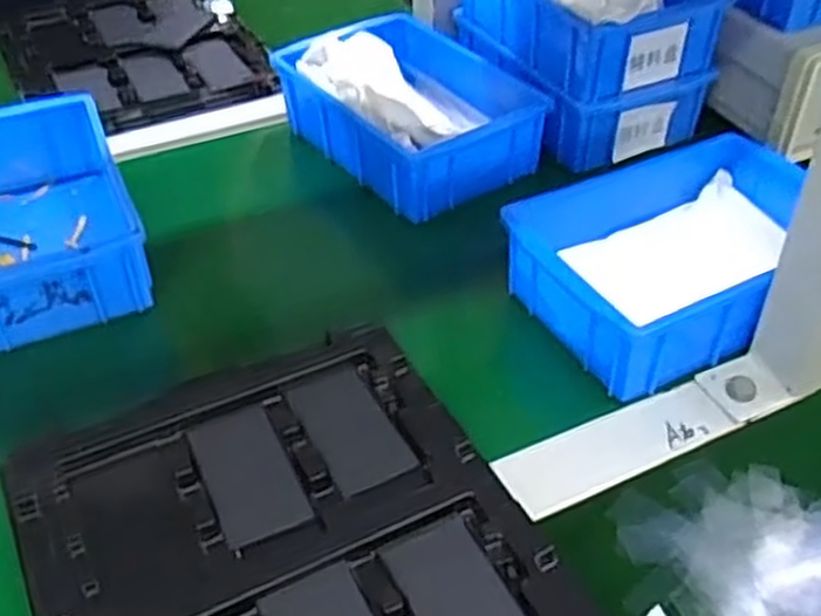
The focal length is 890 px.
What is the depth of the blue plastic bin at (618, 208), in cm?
57.3
